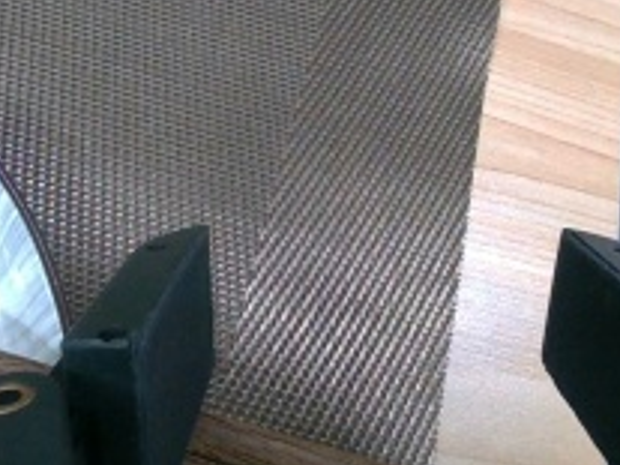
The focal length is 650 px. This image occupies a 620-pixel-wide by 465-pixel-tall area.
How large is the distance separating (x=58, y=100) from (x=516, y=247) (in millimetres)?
119

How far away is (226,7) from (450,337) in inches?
4.10

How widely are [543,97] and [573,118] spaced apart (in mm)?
10

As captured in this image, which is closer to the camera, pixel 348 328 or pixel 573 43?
pixel 348 328

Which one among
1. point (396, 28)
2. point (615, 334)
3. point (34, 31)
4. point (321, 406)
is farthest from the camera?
point (396, 28)

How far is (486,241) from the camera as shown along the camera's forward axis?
16.5cm

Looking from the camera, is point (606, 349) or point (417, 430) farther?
point (417, 430)

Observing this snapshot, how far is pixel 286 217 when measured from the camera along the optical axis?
0.518 ft

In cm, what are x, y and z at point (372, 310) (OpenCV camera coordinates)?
(1.5, 1.8, 15.3)

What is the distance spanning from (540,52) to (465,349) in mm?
94

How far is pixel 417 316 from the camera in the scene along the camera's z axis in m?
0.15

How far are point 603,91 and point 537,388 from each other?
9.2 centimetres

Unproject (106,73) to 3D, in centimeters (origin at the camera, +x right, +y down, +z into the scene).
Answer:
(-5.0, -3.9, 16.3)

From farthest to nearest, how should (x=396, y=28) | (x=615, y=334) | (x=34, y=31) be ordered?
(x=396, y=28)
(x=34, y=31)
(x=615, y=334)

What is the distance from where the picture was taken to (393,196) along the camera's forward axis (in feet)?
0.54

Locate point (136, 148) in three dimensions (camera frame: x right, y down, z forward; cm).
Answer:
(-4.2, -2.0, 15.8)

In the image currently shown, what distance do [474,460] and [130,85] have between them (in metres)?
0.12

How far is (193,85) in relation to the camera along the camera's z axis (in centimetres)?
16.6

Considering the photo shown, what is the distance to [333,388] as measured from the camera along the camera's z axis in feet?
0.48

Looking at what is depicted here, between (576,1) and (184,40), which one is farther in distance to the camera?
(576,1)

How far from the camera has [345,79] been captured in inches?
6.89

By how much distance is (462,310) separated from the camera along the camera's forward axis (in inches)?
6.20

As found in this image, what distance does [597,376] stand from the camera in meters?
0.09
